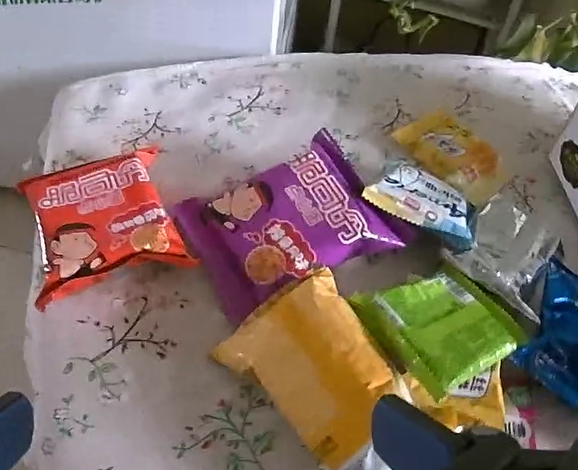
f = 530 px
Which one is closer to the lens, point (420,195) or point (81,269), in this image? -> point (81,269)
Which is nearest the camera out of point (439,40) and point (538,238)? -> point (538,238)
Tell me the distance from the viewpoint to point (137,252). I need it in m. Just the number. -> 0.271
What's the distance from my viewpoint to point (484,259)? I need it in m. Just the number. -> 0.292
